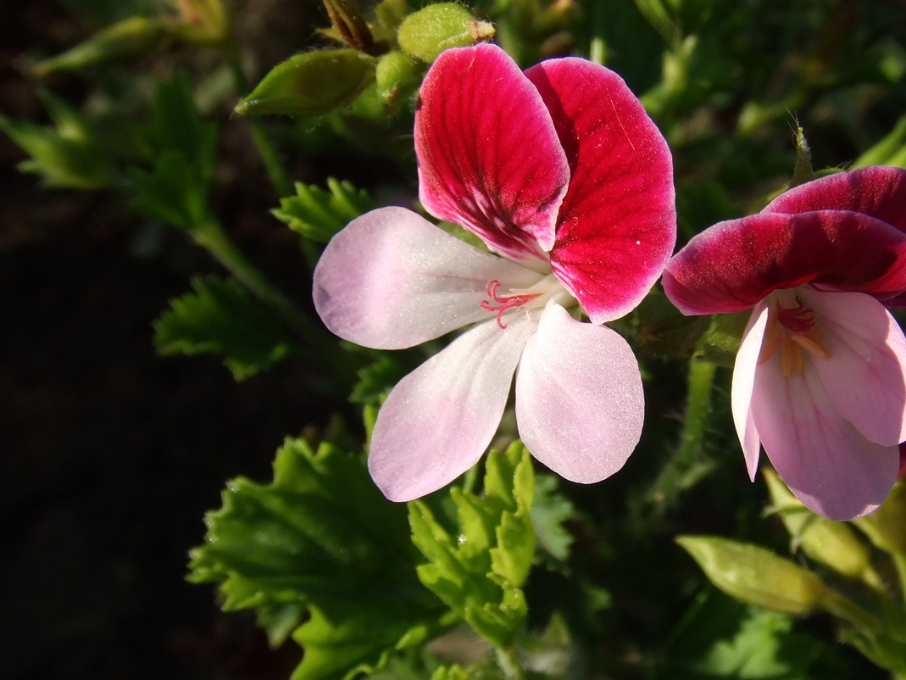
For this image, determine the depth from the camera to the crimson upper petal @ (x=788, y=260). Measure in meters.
It's about 0.132 meters away.
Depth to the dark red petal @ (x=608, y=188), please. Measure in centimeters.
About 13.6 centimeters from the camera.
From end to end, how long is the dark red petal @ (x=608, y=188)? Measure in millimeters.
Somewhere around 24 millimeters.
